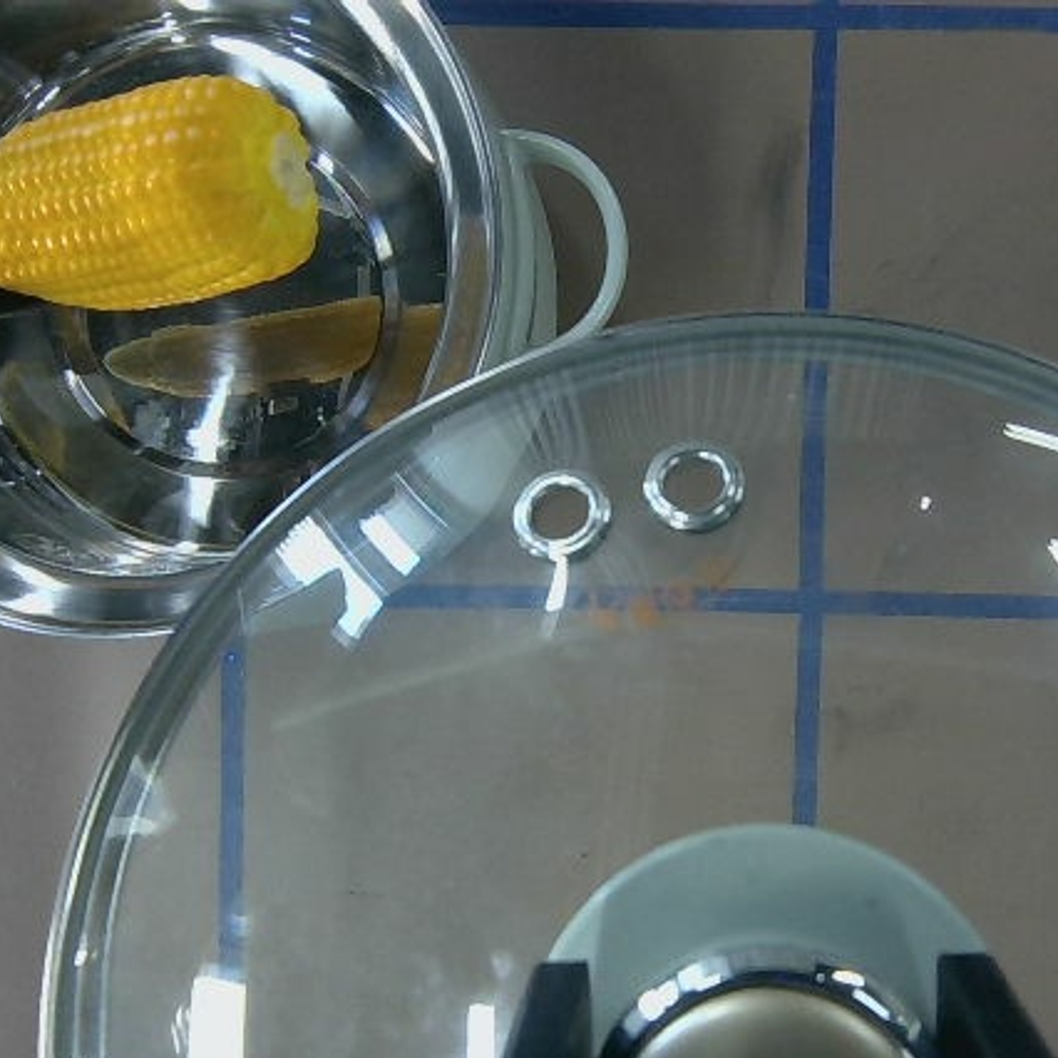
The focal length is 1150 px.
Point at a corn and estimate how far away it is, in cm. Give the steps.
Location: (167, 192)
Edges: (71, 107), (105, 308)
Size in the image = sqrt((105 - 71)^2 + (308 - 107)^2) = 204 px
Physical size: about 5.0 cm
Depth = focal length * physical size / size in the image = 1150 * 5.0 / 204 = 28.2 cm
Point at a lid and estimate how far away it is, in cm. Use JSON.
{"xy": [897, 589], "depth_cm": 43.1}
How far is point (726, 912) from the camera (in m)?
0.150
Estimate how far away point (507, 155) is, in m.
0.342
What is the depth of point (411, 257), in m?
0.408
